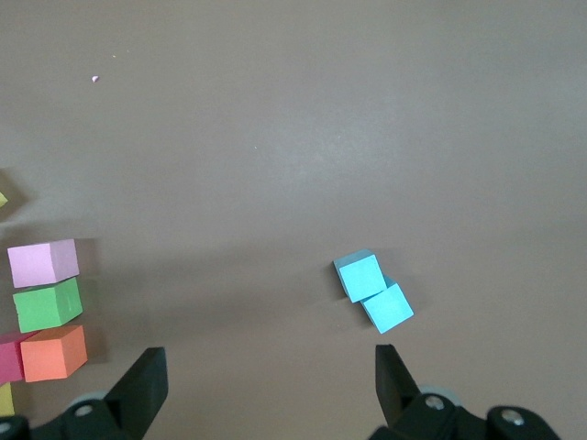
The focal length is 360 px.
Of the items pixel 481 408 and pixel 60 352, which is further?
pixel 481 408

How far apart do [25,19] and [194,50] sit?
0.845 feet

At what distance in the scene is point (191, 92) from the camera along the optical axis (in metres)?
0.562

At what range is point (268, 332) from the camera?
0.599 m

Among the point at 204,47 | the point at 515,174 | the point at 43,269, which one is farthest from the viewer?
the point at 515,174

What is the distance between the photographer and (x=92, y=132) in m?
0.558

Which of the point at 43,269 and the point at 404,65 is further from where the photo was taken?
the point at 404,65

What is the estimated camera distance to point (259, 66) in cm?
56.5

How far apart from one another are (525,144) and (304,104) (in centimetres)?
38.0

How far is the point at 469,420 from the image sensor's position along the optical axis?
10.3cm

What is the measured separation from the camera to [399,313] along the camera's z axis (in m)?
0.551

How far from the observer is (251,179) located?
0.578m

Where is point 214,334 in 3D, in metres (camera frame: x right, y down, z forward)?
(-0.137, 0.189, 0.595)

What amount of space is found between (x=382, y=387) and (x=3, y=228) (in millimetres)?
659

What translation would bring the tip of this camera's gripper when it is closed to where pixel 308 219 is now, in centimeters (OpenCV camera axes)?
(3.2, -6.3, 42.4)

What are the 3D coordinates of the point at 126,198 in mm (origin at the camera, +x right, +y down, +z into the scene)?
(-273, -37, 569)

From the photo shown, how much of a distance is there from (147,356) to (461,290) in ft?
1.925

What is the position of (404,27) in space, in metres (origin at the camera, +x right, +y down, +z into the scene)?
(0.177, -0.315, 0.572)

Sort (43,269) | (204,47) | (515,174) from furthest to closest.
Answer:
(515,174) > (204,47) > (43,269)

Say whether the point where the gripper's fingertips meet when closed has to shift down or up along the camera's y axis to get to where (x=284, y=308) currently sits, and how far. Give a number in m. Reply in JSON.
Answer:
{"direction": "down", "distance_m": 0.087}

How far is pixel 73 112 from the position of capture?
55.4cm

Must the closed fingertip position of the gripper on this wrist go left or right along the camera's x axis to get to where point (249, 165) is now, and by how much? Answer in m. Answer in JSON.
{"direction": "left", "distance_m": 0.065}

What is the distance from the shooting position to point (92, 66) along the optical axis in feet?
1.805

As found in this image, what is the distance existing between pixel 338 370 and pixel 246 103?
475 millimetres

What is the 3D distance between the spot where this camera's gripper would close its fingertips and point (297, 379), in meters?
0.492

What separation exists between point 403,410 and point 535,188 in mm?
628
